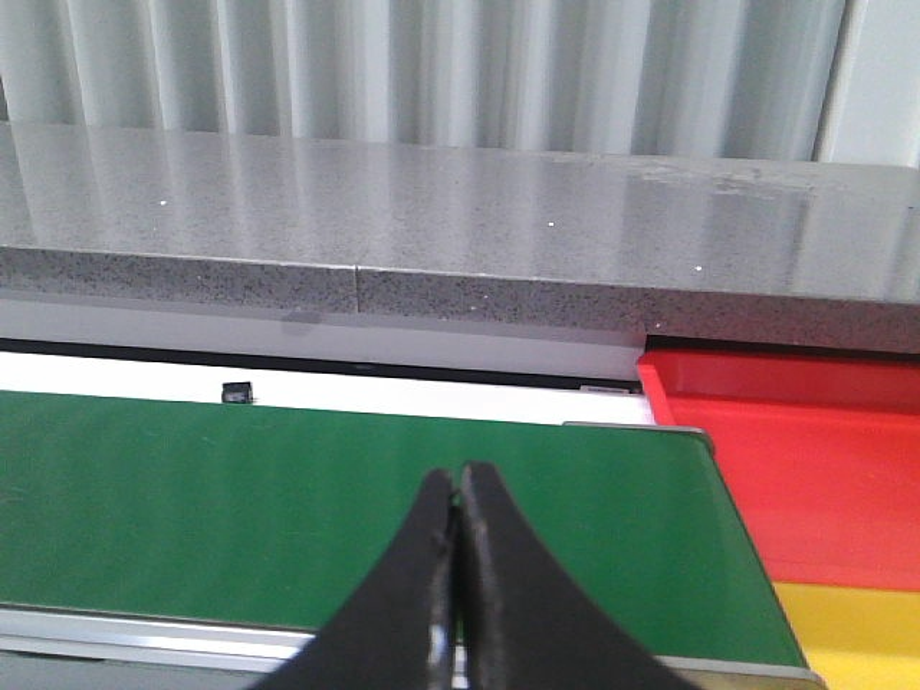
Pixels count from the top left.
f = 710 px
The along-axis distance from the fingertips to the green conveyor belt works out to 16.3 cm.
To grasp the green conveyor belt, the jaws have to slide left.
